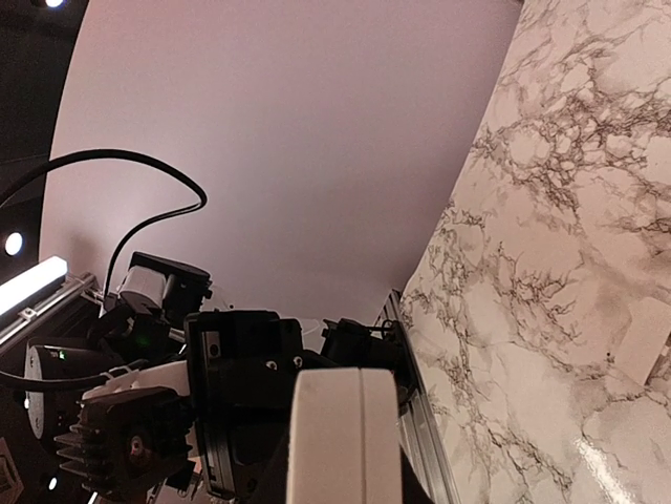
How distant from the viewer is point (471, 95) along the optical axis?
654 millimetres

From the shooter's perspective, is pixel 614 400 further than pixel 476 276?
No

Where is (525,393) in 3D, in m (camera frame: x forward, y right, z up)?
(0.279, 0.182, -0.131)

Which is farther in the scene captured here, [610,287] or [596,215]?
[596,215]

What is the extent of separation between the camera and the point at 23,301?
0.562 m

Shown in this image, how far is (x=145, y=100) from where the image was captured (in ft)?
2.197

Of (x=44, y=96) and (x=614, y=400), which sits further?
(x=44, y=96)

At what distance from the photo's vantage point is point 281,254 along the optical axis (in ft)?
2.518

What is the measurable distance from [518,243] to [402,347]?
289 mm

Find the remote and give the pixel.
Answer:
[346,421]

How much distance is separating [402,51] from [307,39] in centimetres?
18.9

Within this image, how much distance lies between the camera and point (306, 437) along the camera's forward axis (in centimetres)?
6.3

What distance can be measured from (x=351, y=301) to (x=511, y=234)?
1.470ft

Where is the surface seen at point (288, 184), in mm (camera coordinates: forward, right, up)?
(721, -77, 132)

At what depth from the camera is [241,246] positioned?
2.507ft

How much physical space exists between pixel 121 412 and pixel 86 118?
0.845 metres

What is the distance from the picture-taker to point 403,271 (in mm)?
768

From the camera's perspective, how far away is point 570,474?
0.614 ft
